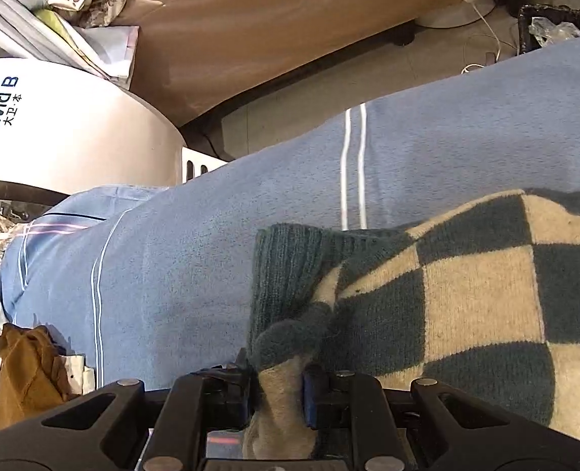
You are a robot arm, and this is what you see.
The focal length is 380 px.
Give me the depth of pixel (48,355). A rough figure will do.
0.33 metres
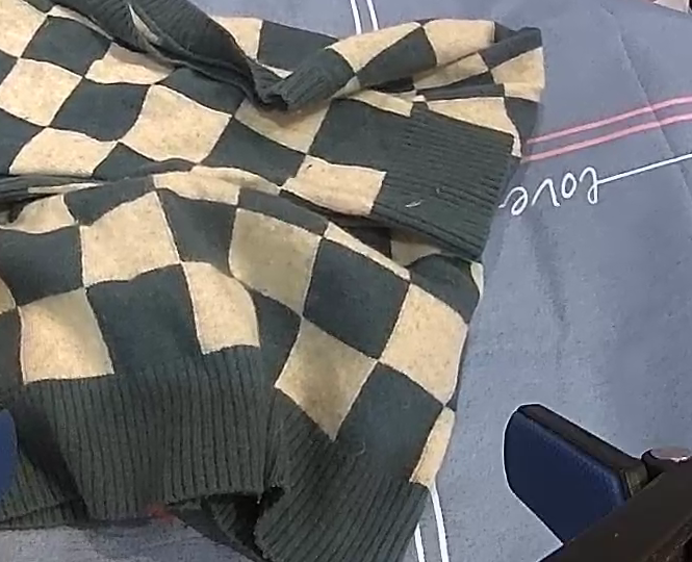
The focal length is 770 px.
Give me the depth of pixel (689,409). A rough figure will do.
0.40 metres
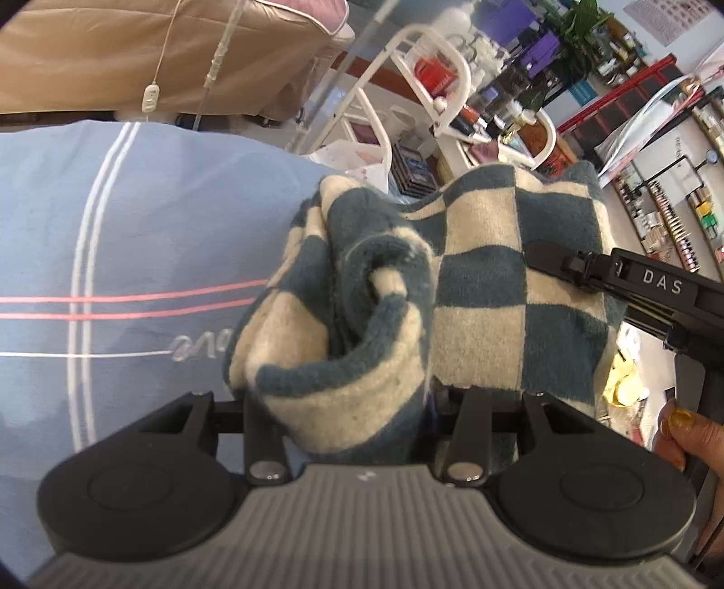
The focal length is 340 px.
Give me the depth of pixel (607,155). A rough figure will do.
1.73 metres
